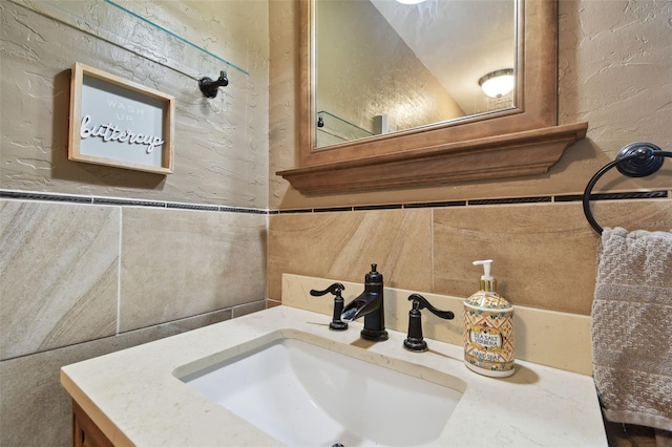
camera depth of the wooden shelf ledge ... 30.9 in
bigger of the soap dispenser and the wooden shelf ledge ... the wooden shelf ledge
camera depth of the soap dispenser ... 24.7 in
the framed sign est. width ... 10.1 in
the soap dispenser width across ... 3.2 in
